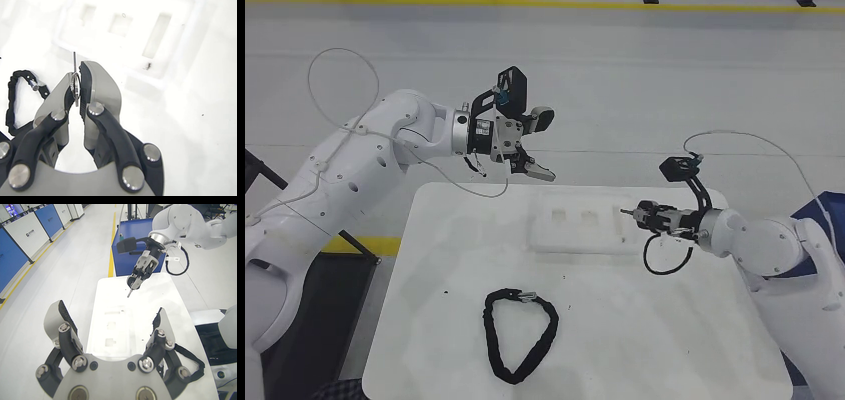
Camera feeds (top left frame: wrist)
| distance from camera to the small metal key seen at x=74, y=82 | 11.1 cm. |
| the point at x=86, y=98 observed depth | 10.3 cm. |
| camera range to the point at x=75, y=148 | 42.3 cm. |
